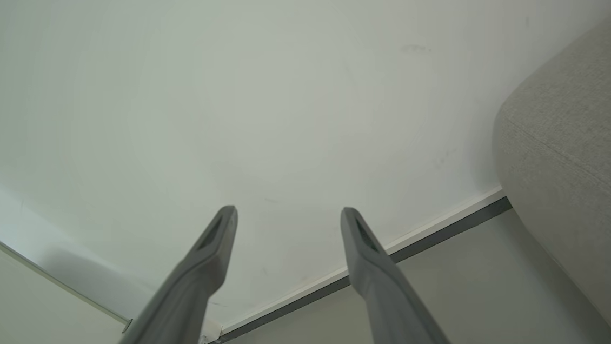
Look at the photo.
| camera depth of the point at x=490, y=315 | 47.8 centimetres |
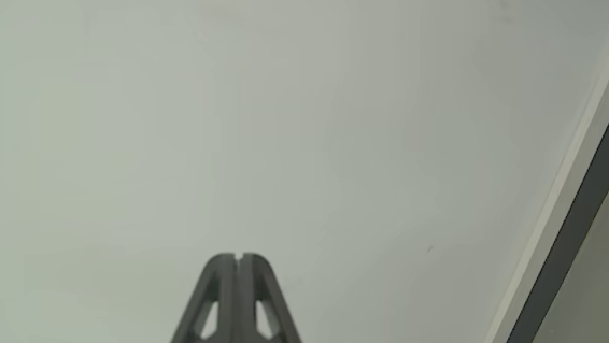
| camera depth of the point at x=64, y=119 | 52.4 centimetres |
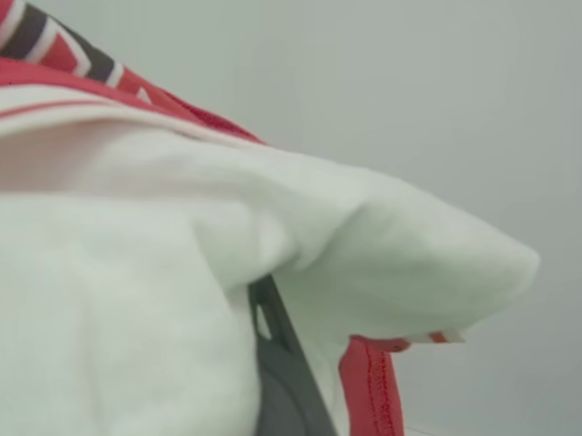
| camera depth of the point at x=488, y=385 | 58.0 centimetres |
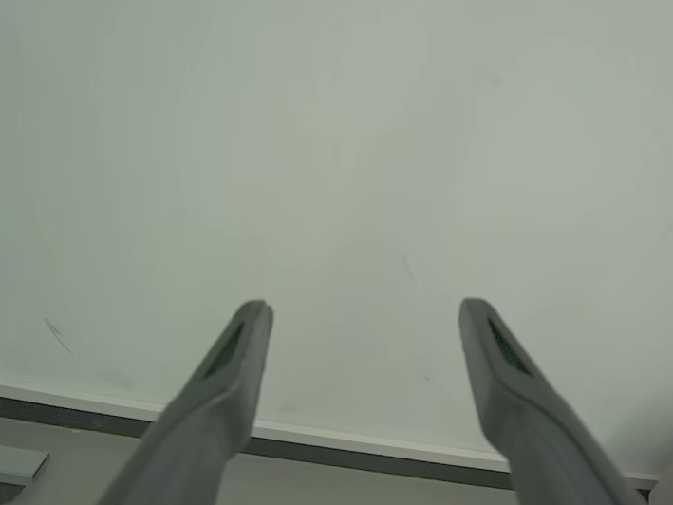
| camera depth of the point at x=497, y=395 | 7.5 centimetres |
